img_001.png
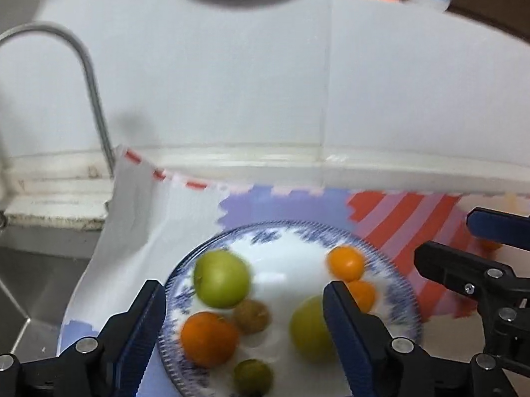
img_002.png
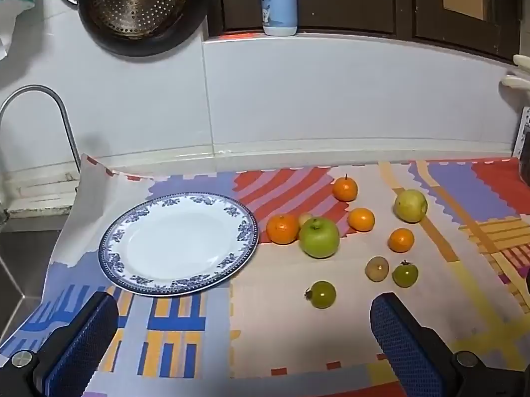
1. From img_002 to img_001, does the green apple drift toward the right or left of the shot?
left
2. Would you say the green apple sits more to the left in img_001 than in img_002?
yes
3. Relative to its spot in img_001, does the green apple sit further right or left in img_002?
right
